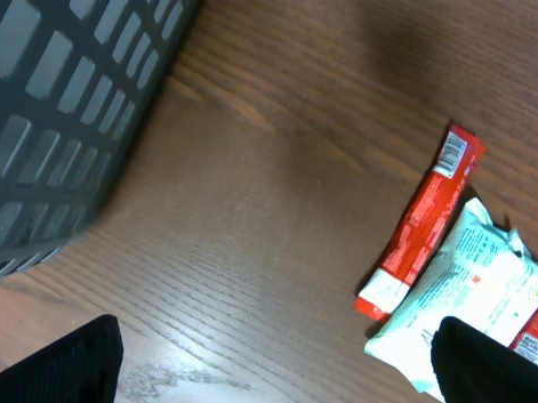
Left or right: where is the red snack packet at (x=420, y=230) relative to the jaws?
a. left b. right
b. right
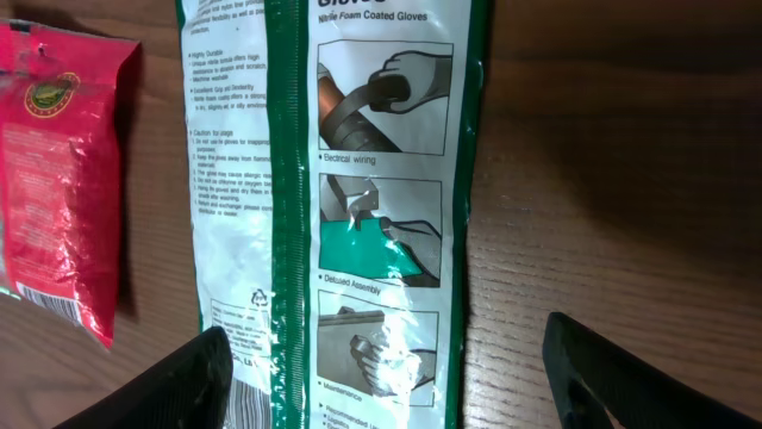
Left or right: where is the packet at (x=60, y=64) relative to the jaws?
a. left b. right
a. left
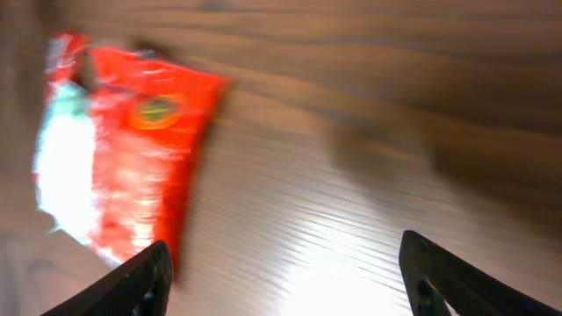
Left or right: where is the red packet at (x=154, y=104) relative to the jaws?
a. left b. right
a. left
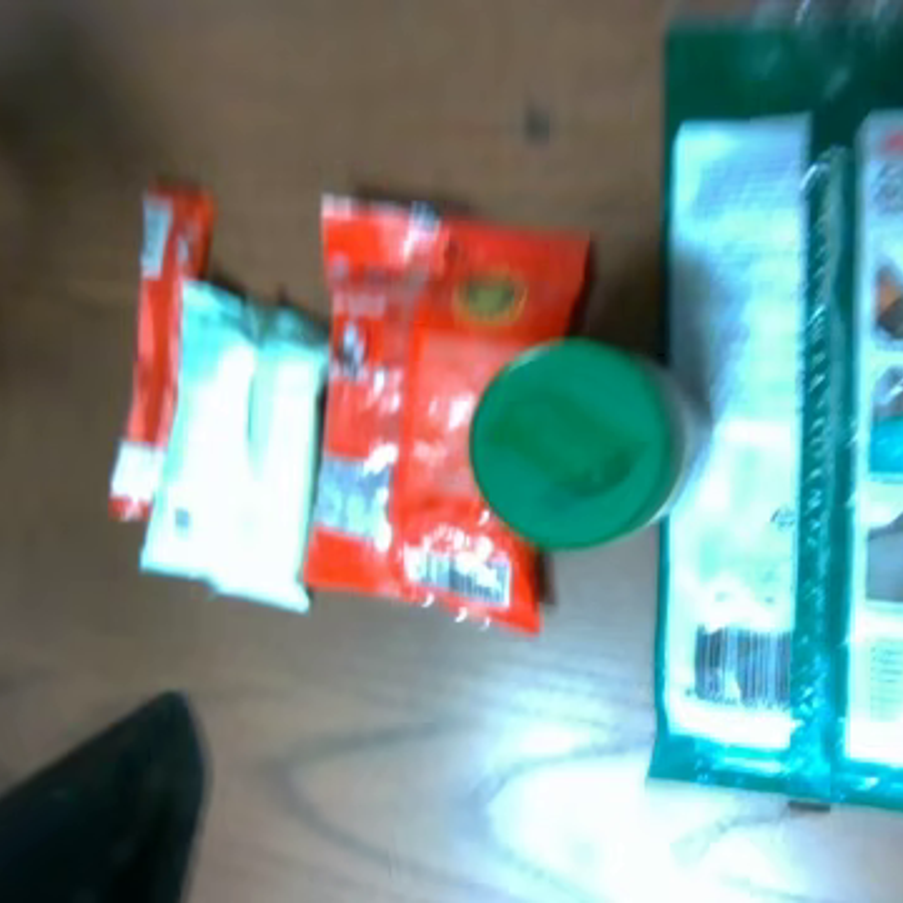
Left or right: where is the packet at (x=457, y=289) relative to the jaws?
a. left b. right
a. left
